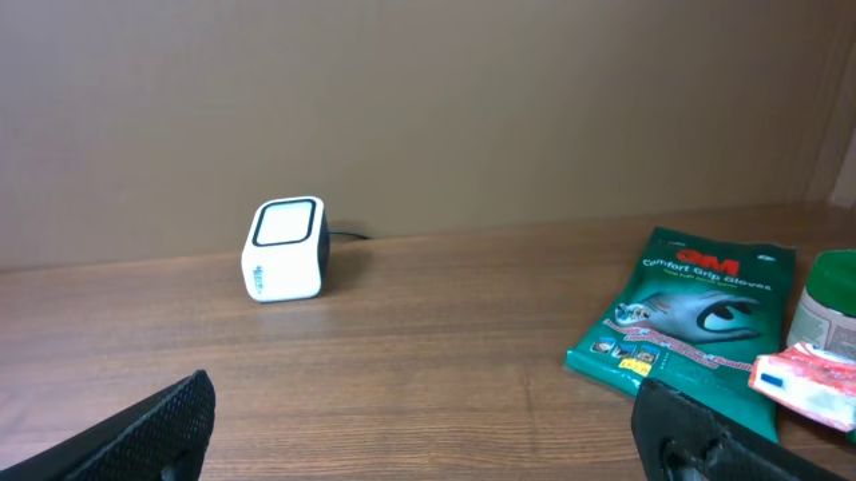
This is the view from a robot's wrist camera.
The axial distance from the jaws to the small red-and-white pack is 0.147 m.
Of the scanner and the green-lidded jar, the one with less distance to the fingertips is the green-lidded jar.
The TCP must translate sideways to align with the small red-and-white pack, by 0.245 m right.
